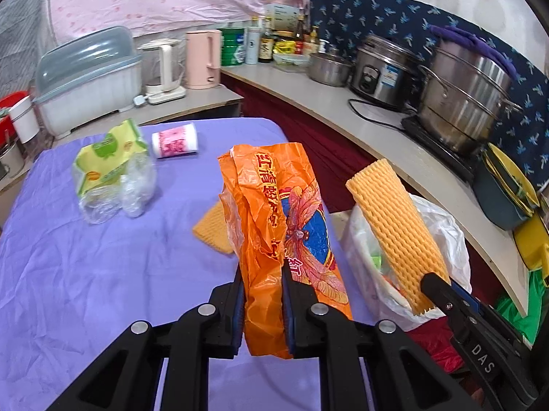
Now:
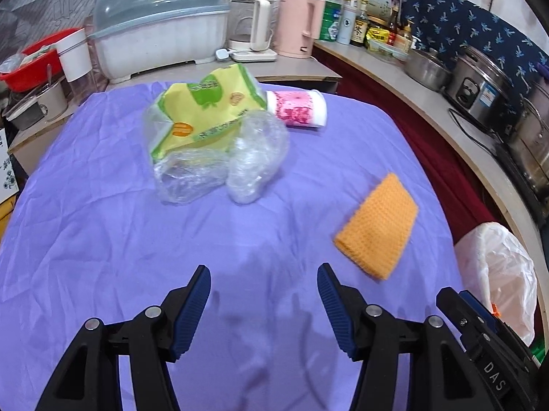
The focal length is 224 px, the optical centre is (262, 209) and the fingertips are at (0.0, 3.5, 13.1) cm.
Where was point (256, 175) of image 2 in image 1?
[135, 197]
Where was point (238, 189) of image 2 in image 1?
[127, 208]
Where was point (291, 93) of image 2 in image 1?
[171, 131]
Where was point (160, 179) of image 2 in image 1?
[83, 209]
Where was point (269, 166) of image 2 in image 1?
[143, 189]
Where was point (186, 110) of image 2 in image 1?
[93, 162]
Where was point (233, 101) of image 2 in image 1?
[126, 148]
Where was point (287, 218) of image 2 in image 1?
[162, 222]
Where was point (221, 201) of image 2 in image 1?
[121, 218]
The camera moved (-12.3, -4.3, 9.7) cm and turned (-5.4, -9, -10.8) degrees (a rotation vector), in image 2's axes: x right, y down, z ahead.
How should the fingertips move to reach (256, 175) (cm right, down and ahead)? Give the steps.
Same point in image 1: (135, 197)
Lens distortion: too large to triangulate
Depth by eye ≈ 21.1 cm
Right of the camera = (x - centre x) * depth / focal length = (256 - 262) * 21.1 / 224 = -0.6 cm
Down from the camera = (y - centre y) * depth / focal length = (175 - 209) * 21.1 / 224 = -3.2 cm
From the fingertips = (right, down, depth) - fingertips = (-0.6, -3.2, 21.1) - (0.0, 3.5, 13.1) = (-0.6, -6.7, 8.0) cm
Between the fingers? no
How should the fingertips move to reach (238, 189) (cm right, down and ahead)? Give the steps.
Same point in image 1: (127, 208)
Lens distortion: too large to triangulate
Depth by eye ≈ 21.6 cm
Right of the camera = (x - centre x) * depth / focal length = (238 - 262) * 21.6 / 224 = -2.3 cm
Down from the camera = (y - centre y) * depth / focal length = (189 - 209) * 21.6 / 224 = -1.9 cm
From the fingertips = (right, down, depth) - fingertips = (-2.3, -1.9, 21.6) - (0.0, 3.5, 13.1) = (-2.3, -5.4, 8.5) cm
Between the fingers? no
